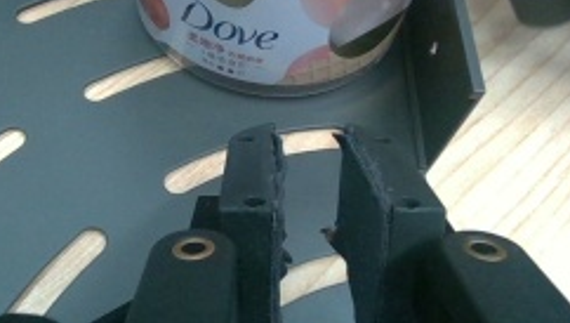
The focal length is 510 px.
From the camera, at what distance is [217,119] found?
6.10 inches

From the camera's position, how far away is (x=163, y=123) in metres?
0.151

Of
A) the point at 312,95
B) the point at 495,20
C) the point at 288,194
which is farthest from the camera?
the point at 495,20

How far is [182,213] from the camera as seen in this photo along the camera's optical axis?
13.7 cm

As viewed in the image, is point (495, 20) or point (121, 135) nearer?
point (121, 135)

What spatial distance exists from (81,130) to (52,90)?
18 millimetres

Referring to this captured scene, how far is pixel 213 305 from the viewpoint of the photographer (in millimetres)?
61

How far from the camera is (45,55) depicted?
15.9 centimetres

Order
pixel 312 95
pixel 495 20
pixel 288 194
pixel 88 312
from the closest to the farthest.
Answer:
pixel 88 312 → pixel 288 194 → pixel 312 95 → pixel 495 20

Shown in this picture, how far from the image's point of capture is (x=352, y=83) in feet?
0.553

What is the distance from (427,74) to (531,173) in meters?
0.046

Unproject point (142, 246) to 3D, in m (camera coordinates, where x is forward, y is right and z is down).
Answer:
(0.131, -0.037, 0.022)

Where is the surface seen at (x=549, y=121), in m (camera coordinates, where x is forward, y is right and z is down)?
(0.174, 0.088, -0.013)

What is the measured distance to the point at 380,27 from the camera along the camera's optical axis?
0.487 ft

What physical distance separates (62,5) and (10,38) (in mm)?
21

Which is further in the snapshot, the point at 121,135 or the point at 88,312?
the point at 121,135

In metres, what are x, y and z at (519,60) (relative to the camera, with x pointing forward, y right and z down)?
(0.187, 0.084, -0.037)

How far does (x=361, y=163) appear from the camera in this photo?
0.280 feet

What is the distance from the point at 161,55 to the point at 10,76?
1.83 inches

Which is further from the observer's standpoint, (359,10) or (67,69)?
(67,69)

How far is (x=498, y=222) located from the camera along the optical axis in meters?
0.151

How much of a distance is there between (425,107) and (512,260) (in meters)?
0.092

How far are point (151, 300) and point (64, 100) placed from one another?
10.9 centimetres
